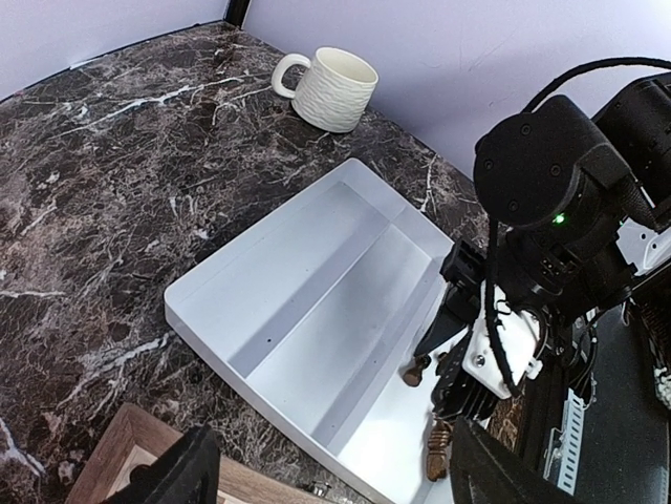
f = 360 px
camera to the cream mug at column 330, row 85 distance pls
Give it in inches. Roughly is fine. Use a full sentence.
Looking through the camera, the cream mug at column 330, row 85 is about 16 in away.
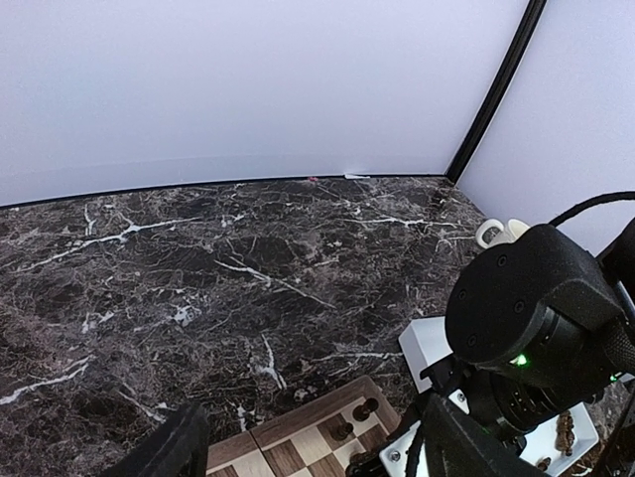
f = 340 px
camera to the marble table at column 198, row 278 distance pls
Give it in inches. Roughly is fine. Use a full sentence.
Looking through the camera, the marble table at column 198, row 278 is about 16 in away.
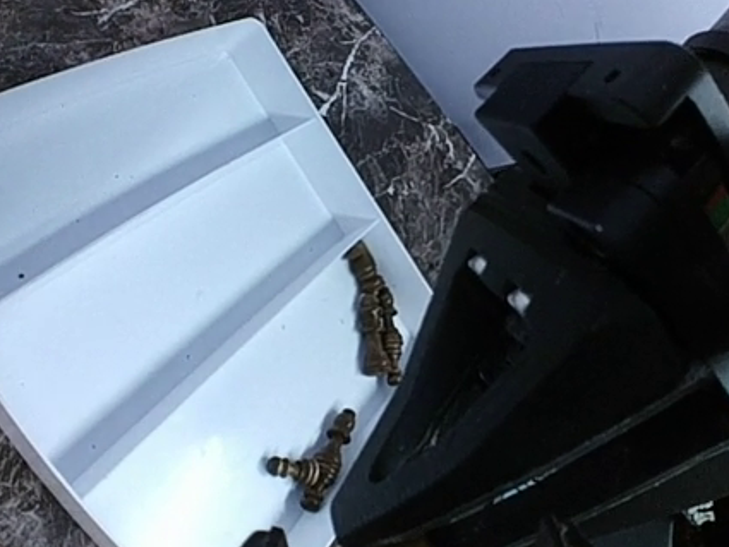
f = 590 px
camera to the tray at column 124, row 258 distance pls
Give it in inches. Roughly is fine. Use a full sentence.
Looking through the camera, the tray at column 124, row 258 is about 11 in away.
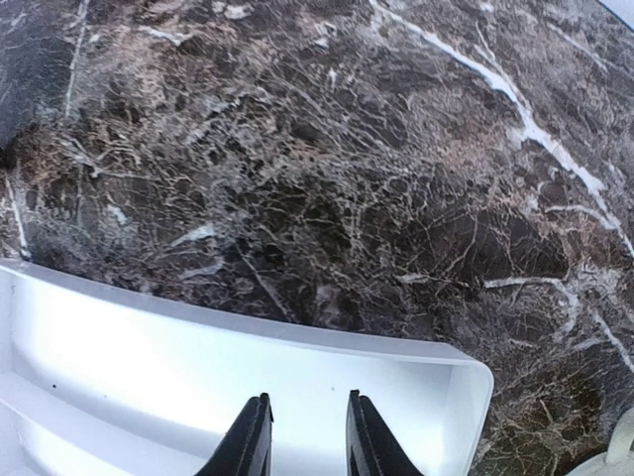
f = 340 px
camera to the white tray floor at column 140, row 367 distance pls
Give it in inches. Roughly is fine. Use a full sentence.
Looking through the camera, the white tray floor at column 140, row 367 is about 6 in away.
